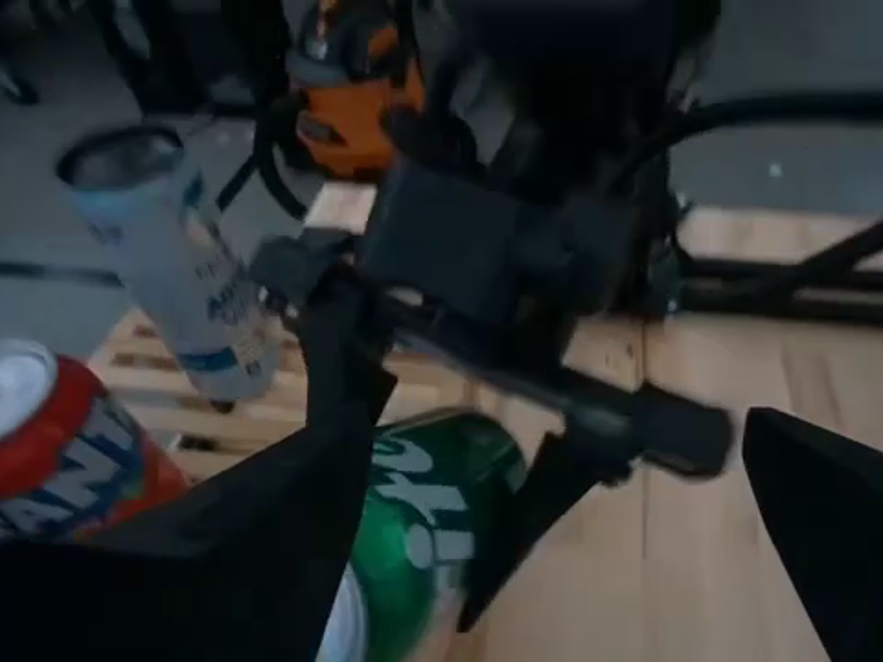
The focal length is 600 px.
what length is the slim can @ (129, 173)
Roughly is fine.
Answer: My estimate is 16 centimetres.
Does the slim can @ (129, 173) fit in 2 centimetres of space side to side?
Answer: No.
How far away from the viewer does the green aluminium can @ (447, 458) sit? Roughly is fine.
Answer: Its depth is about 18 centimetres.
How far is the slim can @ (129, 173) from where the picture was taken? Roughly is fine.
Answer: It's roughly 27 centimetres from the lens.
